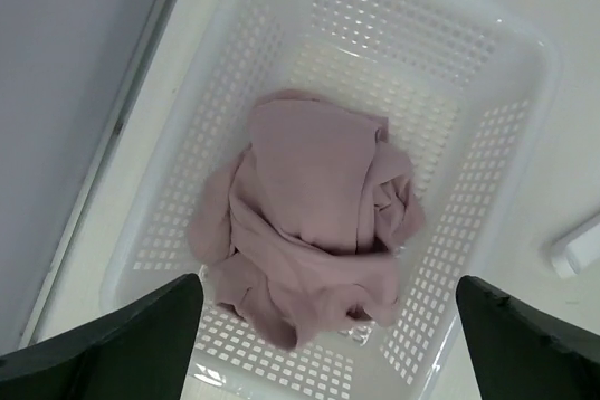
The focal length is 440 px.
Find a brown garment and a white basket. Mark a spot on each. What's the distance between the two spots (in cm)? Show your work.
Brown garment: at (298, 224), depth ≈ 35.1 cm
White basket: at (390, 39), depth ≈ 40.7 cm
Gap in the image plane ≈ 19.1 cm
Depth gap = 40.7 - 35.1 = 5.6 cm
Distance = sqrt(gap in the image plane^2 + depth gap^2) = sqrt(19.1^2 + 5.6^2) = 19.9 cm
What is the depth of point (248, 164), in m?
0.369
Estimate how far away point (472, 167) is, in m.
0.395
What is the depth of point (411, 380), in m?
0.342
